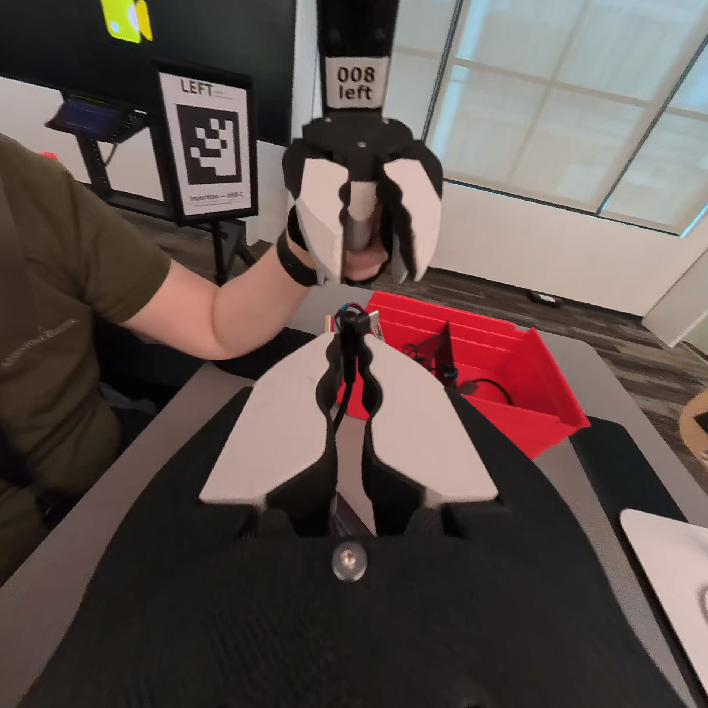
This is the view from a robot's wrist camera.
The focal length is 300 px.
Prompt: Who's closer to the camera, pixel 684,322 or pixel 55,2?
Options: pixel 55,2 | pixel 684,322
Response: pixel 55,2

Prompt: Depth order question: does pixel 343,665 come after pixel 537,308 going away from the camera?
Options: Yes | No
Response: No

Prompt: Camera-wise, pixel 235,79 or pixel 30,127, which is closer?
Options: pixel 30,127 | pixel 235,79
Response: pixel 235,79

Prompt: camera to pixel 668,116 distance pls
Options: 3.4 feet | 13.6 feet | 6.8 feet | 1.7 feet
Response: 6.8 feet

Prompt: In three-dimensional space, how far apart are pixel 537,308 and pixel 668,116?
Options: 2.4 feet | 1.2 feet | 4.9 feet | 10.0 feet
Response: 4.9 feet

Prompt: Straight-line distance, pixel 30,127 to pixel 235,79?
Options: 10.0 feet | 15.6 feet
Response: 10.0 feet

